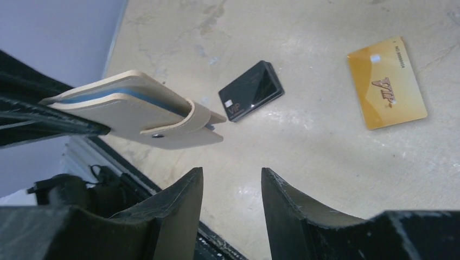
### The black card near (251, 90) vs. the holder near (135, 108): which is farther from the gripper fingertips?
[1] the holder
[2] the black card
[2]

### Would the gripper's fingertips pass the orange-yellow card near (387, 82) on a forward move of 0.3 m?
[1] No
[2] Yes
[2]

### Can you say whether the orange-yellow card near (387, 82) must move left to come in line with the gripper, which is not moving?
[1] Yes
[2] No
[1]

